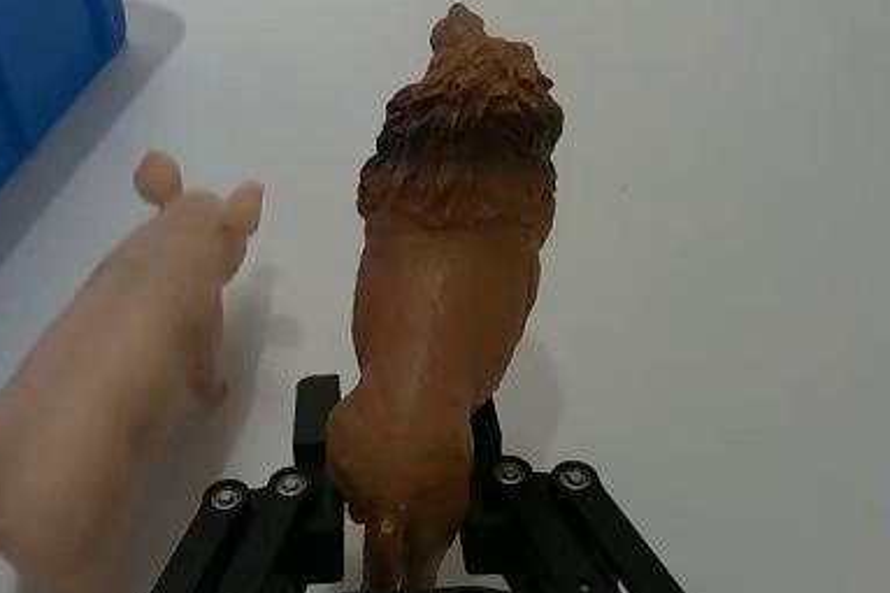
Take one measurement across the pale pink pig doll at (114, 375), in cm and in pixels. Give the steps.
Physical size ~ 8.0 cm
Endpoints: (18, 572), (204, 192)
Apparent size = sqrt((204 - 18)**2 + (572 - 192)**2) = 423 px
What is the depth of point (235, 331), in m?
0.223
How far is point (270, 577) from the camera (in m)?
0.128
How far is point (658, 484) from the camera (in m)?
0.197
